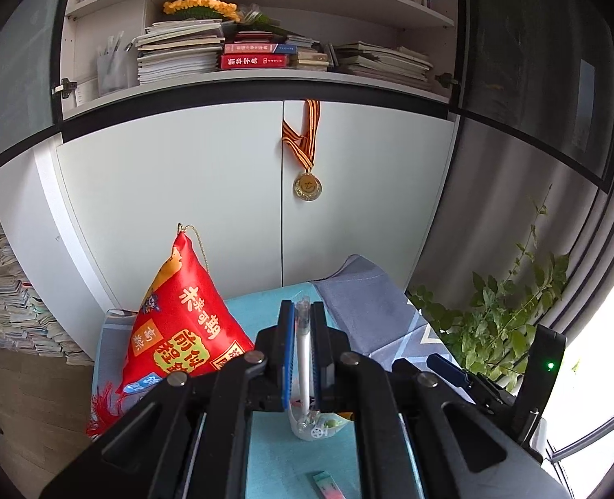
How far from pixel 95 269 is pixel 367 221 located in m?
0.784

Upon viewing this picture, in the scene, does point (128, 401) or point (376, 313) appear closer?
point (128, 401)

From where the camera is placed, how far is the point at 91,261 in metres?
0.474

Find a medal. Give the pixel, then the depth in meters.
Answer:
(307, 187), 0.561 meters

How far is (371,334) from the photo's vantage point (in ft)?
1.266

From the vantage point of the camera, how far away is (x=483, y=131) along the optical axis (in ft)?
1.857

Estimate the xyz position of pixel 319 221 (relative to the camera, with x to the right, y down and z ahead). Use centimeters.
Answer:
(3.3, -7.3, 65.3)

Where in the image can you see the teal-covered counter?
(276, 460)

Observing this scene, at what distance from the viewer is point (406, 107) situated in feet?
1.764

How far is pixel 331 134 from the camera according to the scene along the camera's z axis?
1.689 feet

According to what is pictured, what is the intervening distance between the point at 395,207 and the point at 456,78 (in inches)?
18.09

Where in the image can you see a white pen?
(303,363)

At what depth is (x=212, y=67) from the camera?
0.389m

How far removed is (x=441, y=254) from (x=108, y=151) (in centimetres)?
106.5

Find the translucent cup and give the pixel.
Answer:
(310, 428)

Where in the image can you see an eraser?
(330,487)

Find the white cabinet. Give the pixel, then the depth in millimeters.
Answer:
(182, 200), 490 millimeters

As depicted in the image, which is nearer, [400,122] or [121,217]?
[121,217]

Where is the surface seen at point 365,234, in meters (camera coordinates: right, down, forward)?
(0.174, -0.046, 0.736)

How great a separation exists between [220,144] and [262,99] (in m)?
0.126

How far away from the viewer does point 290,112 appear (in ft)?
1.502

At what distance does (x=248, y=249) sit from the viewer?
0.630 metres
